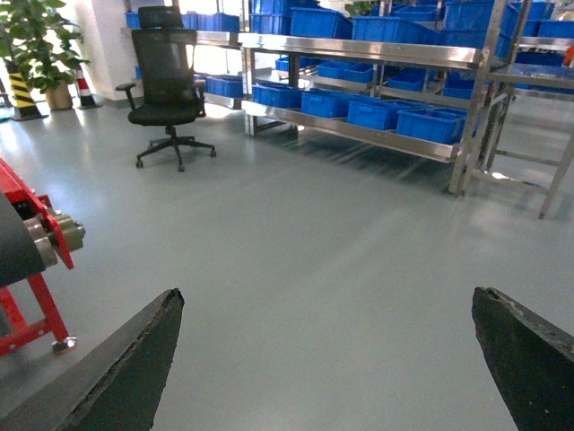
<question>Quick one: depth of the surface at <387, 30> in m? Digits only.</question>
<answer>2.24</answer>
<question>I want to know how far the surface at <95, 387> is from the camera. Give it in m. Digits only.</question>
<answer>0.06</answer>
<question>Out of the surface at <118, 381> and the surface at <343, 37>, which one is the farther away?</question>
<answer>surface at <343, 37></answer>
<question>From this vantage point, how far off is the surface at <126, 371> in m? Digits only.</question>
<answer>0.07</answer>
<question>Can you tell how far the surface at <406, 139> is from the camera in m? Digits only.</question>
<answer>2.37</answer>
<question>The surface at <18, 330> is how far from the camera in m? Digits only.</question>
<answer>1.20</answer>
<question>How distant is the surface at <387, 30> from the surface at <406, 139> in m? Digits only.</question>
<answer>0.68</answer>
